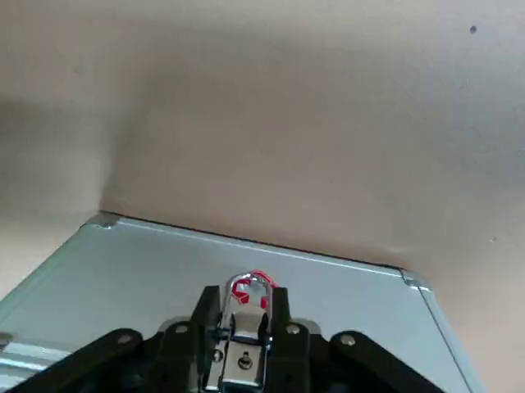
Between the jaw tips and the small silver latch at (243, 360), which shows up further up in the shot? The jaw tips are further up in the shot.
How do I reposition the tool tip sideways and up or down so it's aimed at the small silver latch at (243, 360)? Translate 1 millimetre to the left and 18 millimetres down.
